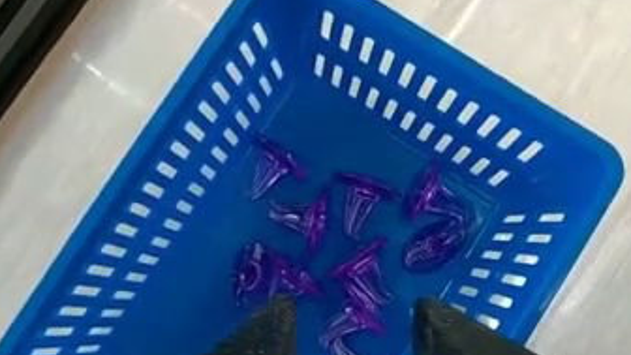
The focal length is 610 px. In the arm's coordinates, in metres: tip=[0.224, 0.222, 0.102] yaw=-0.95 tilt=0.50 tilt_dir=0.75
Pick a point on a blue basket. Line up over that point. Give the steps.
Blue basket: at (316, 194)
Where the gripper would land: (353, 315)
Offset right in the picture ≈ -0.012 m
Offset up in the picture ≈ 0.042 m
Picture right, in the arm's axes = (cos(yaw), sin(yaw)) = (cos(-0.95), sin(-0.95)) = (0.582, -0.813)
Picture up, in the arm's axes = (-sin(yaw), cos(yaw)) = (0.813, 0.582)
Move = offset right * picture right + offset up * picture up = -0.012 * (0.582, -0.813) + 0.042 * (0.813, 0.582) = (0.027, 0.034) m
Goal = tip + move = (0.224, 0.222) + (0.027, 0.034) = (0.251, 0.256) m
Distance to move = sqrt(0.027^2 + 0.034^2) = 0.043 m
Already lined up (within 0.02 m)? 0.043 >= 0.02, so no
